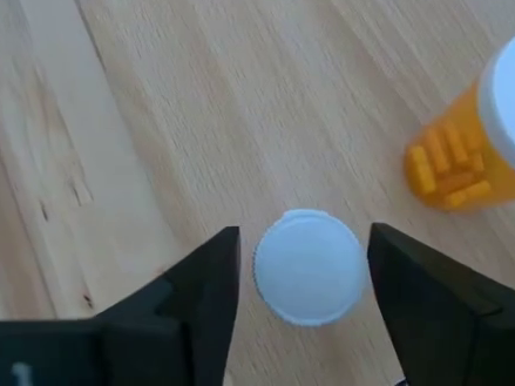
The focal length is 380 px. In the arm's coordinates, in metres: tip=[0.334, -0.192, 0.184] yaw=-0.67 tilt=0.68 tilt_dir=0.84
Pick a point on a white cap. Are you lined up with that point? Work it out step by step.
White cap: at (311, 268)
Where the gripper would land if it went straight down: (308, 241)
Gap right in the image ≈ -0.003 m
Gap up in the image ≈ -0.009 m
Image right, in the arm's axes = (cos(yaw), sin(yaw)) = (cos(-0.67), sin(-0.67)) = (0.784, -0.621)
Image up, in the arm's axes = (-sin(yaw), cos(yaw)) = (0.621, 0.784)
Move = gap right × image right + gap up × image up = -0.003 × (0.784, -0.621) + (-0.009) × (0.621, 0.784) = (-0.008, -0.005) m
Target = tip + move = (0.334, -0.192) + (-0.008, -0.005) = (0.326, -0.197) m
Length of the move = √((-0.008)² + (-0.005)²) = 0.009 m
Lined up (within 0.02 m)? 0.009 < 0.02, so yes
